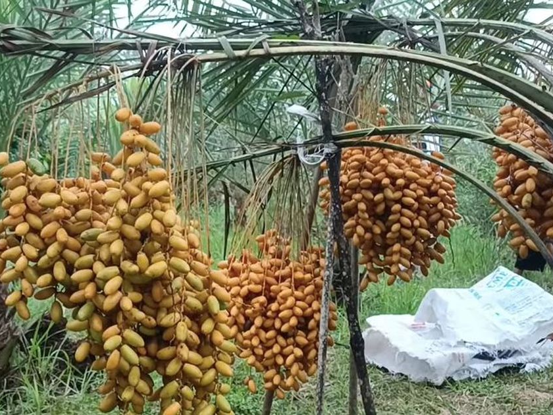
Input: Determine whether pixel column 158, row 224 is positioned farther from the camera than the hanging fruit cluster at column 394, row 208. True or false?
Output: false
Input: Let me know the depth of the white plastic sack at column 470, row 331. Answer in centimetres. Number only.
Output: 422.6
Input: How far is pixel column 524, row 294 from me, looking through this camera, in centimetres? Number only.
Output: 439.9
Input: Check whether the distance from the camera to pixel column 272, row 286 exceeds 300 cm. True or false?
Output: false
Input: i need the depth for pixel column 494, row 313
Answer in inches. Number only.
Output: 169.8
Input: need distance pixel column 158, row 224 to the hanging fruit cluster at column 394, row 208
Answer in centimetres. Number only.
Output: 83.7
